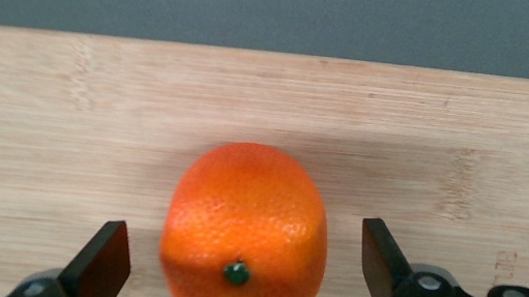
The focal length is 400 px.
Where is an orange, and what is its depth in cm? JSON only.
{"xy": [242, 245], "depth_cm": 13.2}
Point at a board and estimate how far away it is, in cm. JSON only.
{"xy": [69, 131], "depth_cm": 18.8}
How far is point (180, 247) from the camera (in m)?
0.136
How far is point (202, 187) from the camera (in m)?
0.143
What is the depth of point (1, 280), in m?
0.199
